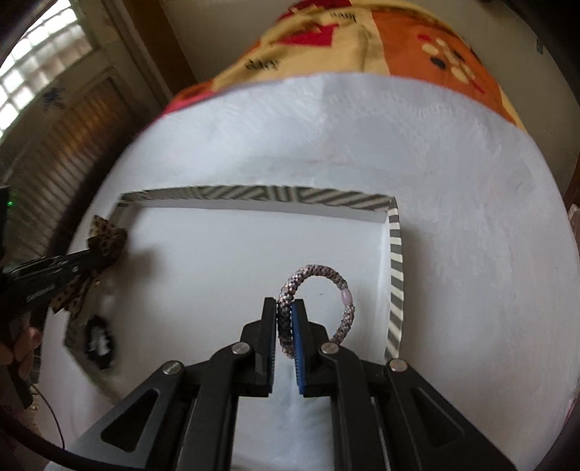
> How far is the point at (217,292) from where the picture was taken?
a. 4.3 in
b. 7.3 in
b
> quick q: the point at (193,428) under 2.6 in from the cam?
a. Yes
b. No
a
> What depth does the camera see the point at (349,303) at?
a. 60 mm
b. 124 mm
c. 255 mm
b
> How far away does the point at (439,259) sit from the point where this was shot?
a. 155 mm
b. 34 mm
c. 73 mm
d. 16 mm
a
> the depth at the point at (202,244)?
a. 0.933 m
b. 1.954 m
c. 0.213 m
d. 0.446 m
c
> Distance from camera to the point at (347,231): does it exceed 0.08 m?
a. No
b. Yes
b
